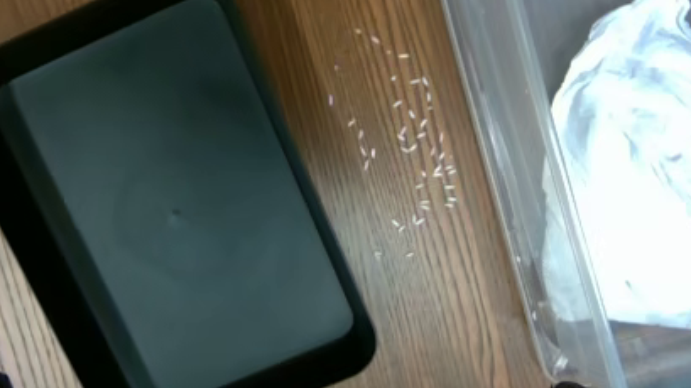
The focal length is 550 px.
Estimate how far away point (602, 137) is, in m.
0.327
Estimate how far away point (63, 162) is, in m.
0.367
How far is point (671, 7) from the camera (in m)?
0.326
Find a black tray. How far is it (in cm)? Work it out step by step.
Location: (114, 117)
Edges: (26, 271), (296, 155)
Apparent size = √((296 - 26)² + (271 - 155)²) = 294 px
Actual size ≈ 19.3 cm
Distance from the camera = focal length × actual size / apparent size = 550 × 19.3 / 294 = 36.1 cm
